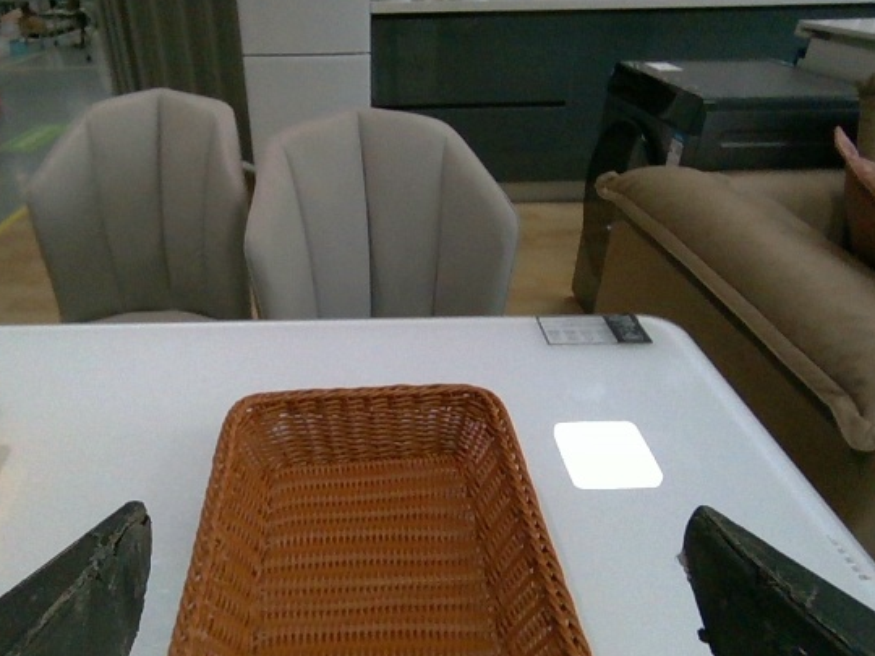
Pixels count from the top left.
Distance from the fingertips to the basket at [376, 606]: 38.6 cm.
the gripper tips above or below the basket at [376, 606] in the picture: Above.
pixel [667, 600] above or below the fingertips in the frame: Below.
